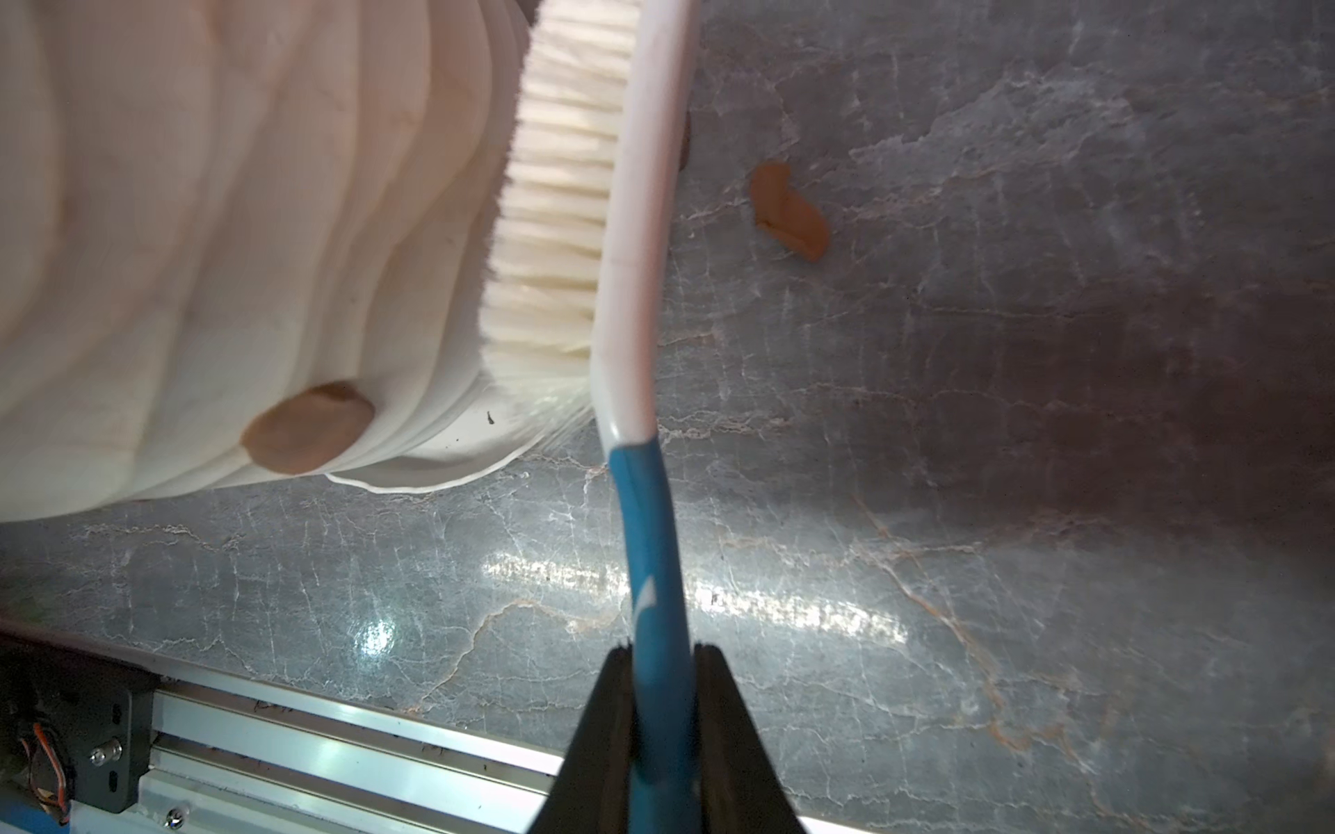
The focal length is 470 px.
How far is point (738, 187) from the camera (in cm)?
19.7
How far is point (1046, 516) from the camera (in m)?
0.175
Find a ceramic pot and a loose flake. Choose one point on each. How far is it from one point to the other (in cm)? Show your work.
Ceramic pot: pixel (217, 217), depth ≈ 7.6 cm
Loose flake: pixel (788, 213), depth ≈ 19.2 cm
Difference across the image ≈ 13.3 cm
Depth difference = 19.2 − 7.6 = 11.6 cm
Total distance = √(difference across the image² + depth difference²) = √(13.3² + 11.6²) = 17.6 cm
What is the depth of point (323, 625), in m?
0.238
